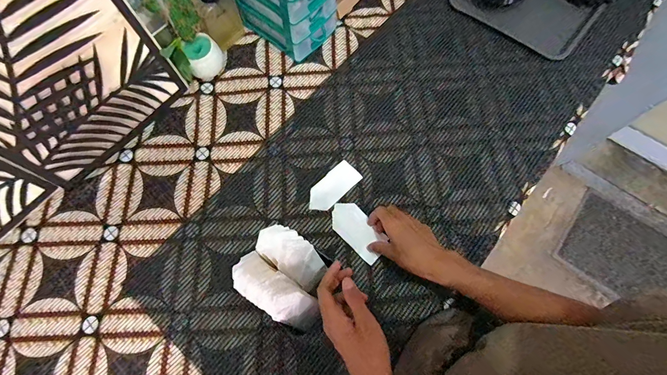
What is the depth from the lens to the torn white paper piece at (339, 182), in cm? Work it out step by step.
Edge pixels: (309, 209), (353, 167)
Actual span across the view ≈ 11.4 cm
Apparent span = √((353 − 309)² + (209 − 167)²) = 61 px
Focal length ≈ 330 px
Depth = focal length × actual span / apparent span = 330 × 11.4 / 61 = 61.7 cm
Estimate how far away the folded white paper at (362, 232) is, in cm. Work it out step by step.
Edge pixels: (333, 209), (379, 255)
Actual span across the view ≈ 11.7 cm
Apparent span = √((379 − 333)² + (255 − 209)²) = 65 px
Depth = focal length × actual span / apparent span = 330 × 11.7 / 65 = 59.4 cm
